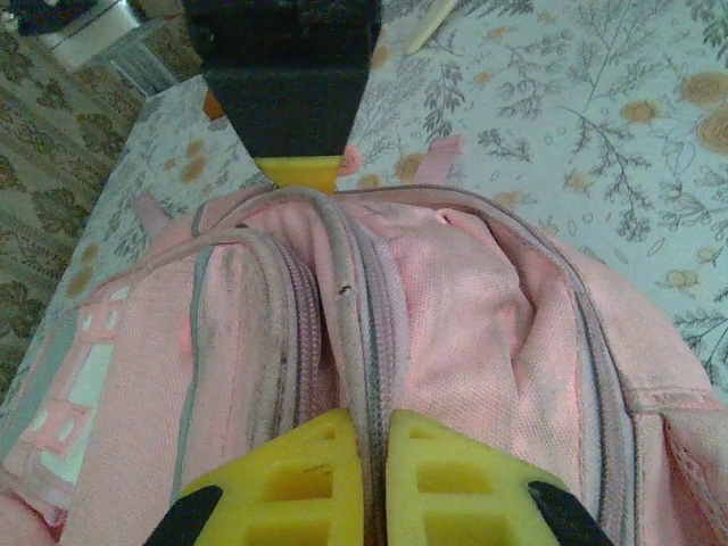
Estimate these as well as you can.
the backpack located at (478, 341) distance from viewpoint:
11.1 cm.
distant one of pixel (267, 82), pixel (315, 390):
Pixel (267, 82).
